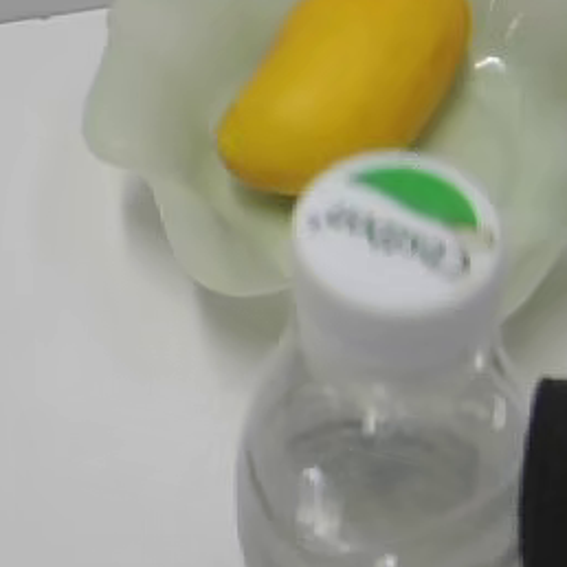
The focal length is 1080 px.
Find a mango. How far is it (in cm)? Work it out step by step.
Pixel: (357, 71)
Endpoints: (280, 35), (422, 127)
Apparent size = √((422 − 280)² + (127 − 35)²) = 169 px
True size ≈ 5.9 cm
Distance from the camera = focal length × true size ÷ apparent size = 1080 × 5.9 ÷ 169 = 37.7 cm
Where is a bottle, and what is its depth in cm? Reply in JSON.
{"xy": [387, 429], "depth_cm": 18.4}
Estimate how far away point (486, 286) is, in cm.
15.4
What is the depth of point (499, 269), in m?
0.156
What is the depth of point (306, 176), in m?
0.363
